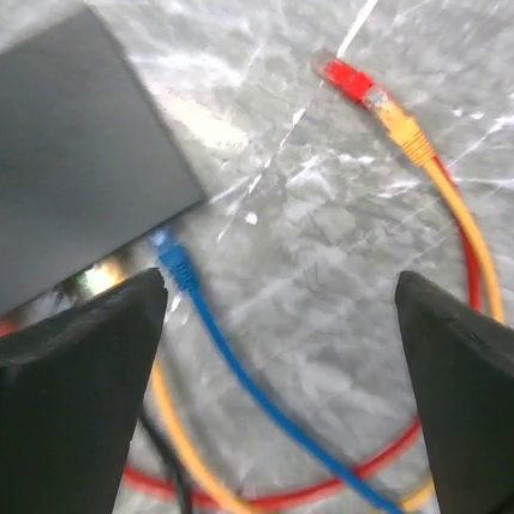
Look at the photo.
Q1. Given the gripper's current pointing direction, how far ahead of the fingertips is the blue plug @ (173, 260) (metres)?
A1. 0.046

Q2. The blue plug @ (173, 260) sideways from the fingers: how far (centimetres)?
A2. left: 5.2

